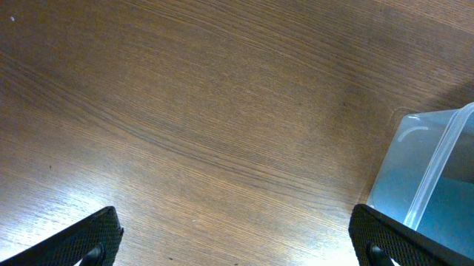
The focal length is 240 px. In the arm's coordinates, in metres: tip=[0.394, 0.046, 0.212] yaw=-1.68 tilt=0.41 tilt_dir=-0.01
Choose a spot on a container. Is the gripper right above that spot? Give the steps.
Container: pixel (422, 193)
Where the gripper would land: (243, 151)
Error right in the picture ≈ 0.153 m
Error up in the picture ≈ -0.019 m
Picture right, in the arm's axes = (cos(yaw), sin(yaw)) = (cos(-1.68), sin(-1.68)) = (-0.109, -0.994)
Picture up, in the arm's axes = (-sin(yaw), cos(yaw)) = (0.994, -0.109)
Move = error right * picture right + error up * picture up = 0.153 * (-0.109, -0.994) + (-0.019) * (0.994, -0.109) = (-0.036, -0.150) m
Target = tip + move = (0.394, 0.046) + (-0.036, -0.150) = (0.358, -0.104) m
Distance to move = sqrt((-0.036)^2 + (-0.150)^2) = 0.154 m
Lined up (within 0.02 m)? 0.154 >= 0.02, so no
